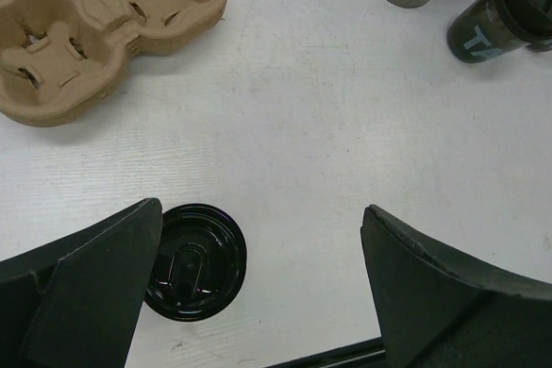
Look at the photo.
If a push sent the black lid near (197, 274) sliding away from the brown pulp cup carrier, which direction would it head from the camera's viewpoint, left or right?
right
Suppose the robot is aiming for the brown pulp cup carrier but is positioned above the black lid by mistake. To fix this, should it move right or left?
left
